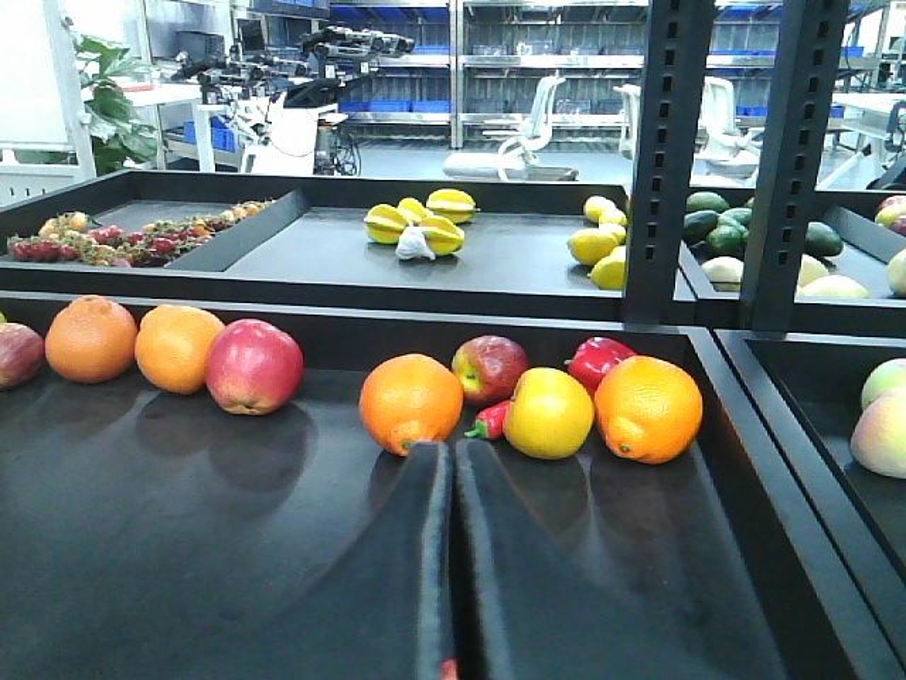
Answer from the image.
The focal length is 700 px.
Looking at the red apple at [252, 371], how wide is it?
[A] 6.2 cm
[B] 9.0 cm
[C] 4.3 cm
B
